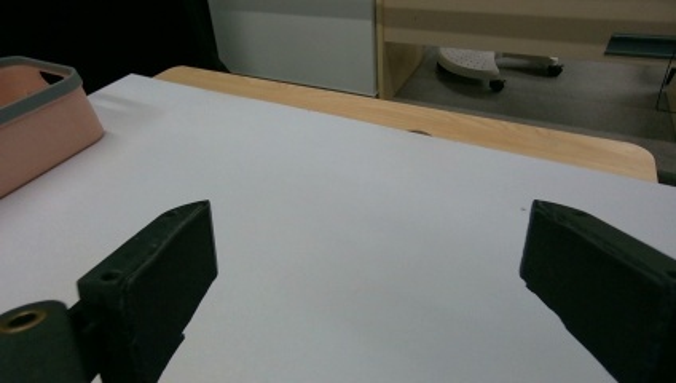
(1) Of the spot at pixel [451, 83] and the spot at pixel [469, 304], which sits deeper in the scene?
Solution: spot at pixel [451, 83]
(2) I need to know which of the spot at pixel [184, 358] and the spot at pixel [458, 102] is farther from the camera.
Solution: spot at pixel [458, 102]
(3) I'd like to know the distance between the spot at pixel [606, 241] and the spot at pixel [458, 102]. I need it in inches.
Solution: 66
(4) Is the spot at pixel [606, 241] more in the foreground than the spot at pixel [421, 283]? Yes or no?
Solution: Yes
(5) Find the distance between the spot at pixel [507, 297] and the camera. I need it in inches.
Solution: 10
